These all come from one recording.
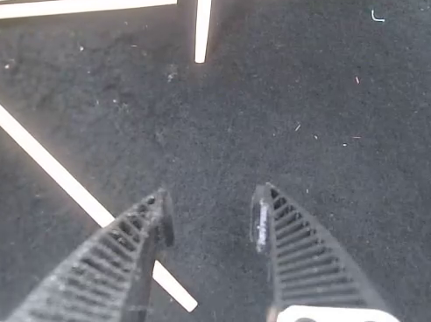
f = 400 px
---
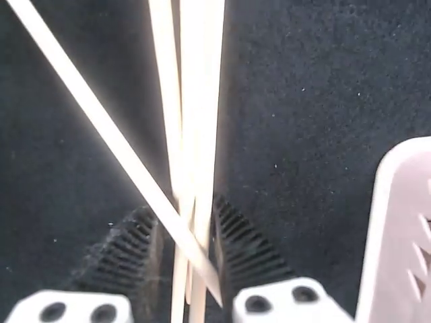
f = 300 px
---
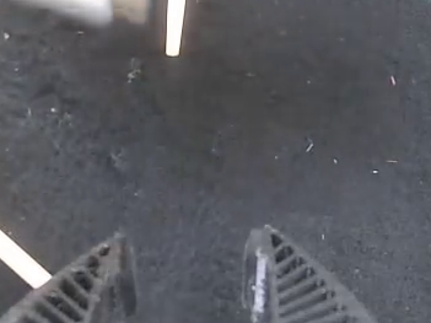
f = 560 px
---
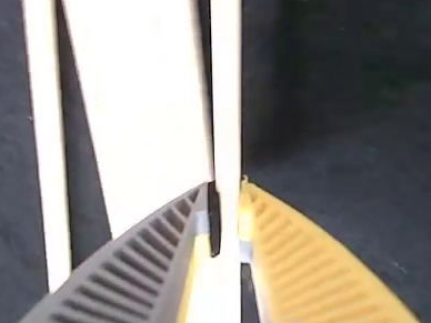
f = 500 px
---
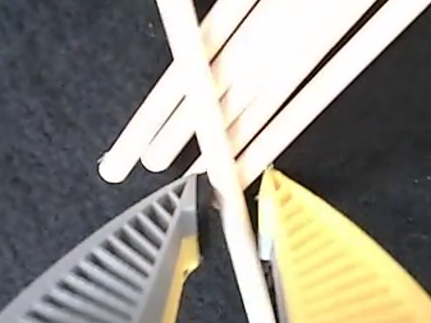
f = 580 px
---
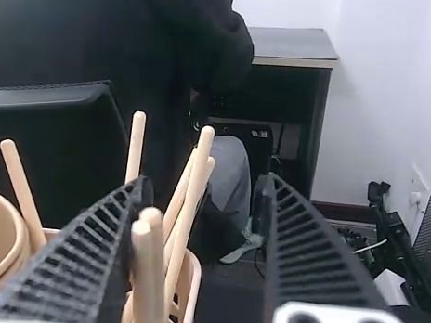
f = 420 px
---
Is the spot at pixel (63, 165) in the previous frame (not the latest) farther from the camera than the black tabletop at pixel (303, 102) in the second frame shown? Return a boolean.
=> False
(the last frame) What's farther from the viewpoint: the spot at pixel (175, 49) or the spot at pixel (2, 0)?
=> The spot at pixel (175, 49).
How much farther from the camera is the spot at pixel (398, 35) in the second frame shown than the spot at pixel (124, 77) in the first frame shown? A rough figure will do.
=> 5 cm.
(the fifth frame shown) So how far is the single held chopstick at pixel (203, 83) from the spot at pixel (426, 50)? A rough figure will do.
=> Approx. 4 cm.
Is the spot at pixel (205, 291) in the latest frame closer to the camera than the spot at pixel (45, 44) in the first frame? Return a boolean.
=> False
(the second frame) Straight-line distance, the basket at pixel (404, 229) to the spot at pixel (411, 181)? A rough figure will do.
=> Approx. 2 cm.
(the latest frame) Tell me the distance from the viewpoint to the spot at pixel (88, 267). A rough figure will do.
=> Approx. 10 cm.
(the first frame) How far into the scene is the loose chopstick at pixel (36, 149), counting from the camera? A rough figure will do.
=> Approx. 9 cm.
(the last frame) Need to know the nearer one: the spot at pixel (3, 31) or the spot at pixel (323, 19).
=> The spot at pixel (3, 31).
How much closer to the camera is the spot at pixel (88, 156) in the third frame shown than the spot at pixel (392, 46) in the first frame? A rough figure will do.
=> 2 cm.
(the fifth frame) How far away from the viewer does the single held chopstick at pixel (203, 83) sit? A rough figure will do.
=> Approx. 9 cm.
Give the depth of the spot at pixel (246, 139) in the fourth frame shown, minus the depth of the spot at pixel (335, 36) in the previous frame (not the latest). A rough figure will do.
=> 4 cm.
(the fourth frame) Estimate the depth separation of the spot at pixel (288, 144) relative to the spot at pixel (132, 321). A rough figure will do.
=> Approx. 5 cm.
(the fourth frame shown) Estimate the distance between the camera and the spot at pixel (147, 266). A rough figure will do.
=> Approx. 10 cm.
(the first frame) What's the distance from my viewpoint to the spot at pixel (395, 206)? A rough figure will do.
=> Approx. 11 cm.
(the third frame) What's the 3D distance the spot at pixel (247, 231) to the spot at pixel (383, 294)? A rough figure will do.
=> Approx. 3 cm.
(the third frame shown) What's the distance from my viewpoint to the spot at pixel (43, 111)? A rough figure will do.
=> Approx. 10 cm.
